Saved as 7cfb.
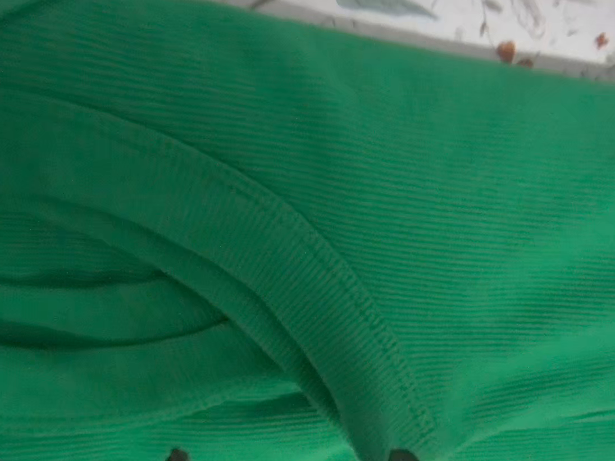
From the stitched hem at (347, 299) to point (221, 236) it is 39 mm.
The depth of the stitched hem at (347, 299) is 105 mm.
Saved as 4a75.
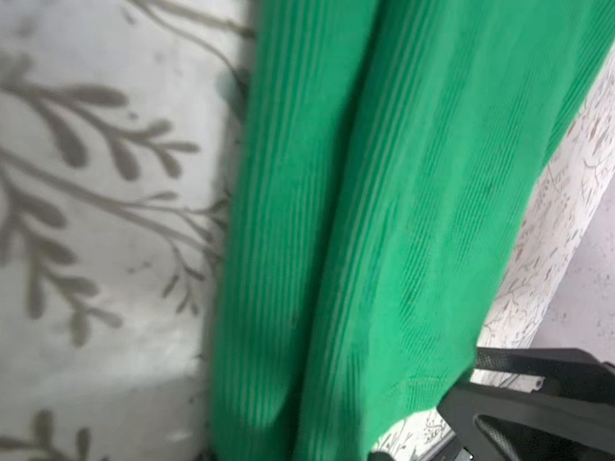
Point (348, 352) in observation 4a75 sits 91 mm from the camera.
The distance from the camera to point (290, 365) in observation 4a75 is 87 mm.
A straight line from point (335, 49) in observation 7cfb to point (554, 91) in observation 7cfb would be 66 mm long.
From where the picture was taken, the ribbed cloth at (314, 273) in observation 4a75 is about 84 mm away.
